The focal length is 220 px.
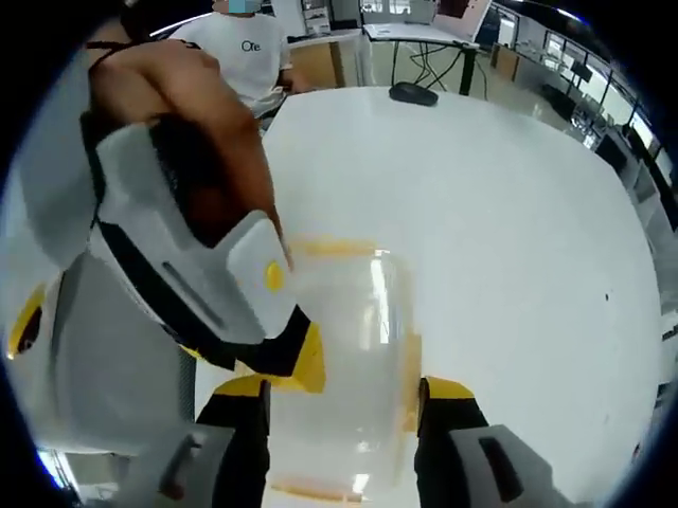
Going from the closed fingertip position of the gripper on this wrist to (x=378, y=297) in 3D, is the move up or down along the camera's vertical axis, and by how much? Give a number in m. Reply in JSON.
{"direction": "up", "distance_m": 0.028}

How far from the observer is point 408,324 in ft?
0.64

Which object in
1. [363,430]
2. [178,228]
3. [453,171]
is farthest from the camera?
[453,171]

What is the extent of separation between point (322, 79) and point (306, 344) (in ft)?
5.92

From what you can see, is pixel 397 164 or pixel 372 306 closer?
pixel 372 306

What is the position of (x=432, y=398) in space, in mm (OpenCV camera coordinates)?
(39, 54, 76)

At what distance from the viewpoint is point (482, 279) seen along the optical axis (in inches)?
7.92

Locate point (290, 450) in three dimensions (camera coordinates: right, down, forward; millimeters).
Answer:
(-48, 176, 160)

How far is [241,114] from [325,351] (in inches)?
7.54

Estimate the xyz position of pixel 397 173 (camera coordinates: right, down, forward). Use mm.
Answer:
(75, -126, 265)

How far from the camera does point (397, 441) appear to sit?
154 millimetres

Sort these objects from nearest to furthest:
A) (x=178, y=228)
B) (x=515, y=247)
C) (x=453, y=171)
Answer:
(x=178, y=228) < (x=515, y=247) < (x=453, y=171)

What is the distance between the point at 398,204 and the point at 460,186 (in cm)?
9.5

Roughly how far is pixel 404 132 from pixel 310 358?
352 millimetres

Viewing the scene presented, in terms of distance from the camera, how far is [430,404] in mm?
72

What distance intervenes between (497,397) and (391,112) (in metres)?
0.45

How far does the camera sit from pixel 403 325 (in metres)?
0.20

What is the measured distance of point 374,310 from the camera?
0.673 feet

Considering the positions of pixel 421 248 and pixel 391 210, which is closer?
pixel 421 248

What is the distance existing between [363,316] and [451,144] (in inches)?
11.68

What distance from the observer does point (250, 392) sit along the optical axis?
0.08 m

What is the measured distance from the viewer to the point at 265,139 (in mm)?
339

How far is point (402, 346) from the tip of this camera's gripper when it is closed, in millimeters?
78

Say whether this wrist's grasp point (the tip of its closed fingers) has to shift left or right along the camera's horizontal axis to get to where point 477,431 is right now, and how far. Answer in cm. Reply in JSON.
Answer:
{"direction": "right", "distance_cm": 3.3}

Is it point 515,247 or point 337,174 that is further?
point 337,174

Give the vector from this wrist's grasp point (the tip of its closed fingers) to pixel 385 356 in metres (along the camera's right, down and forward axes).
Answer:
(0.029, 0.023, 0.061)

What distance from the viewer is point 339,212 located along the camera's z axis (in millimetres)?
251
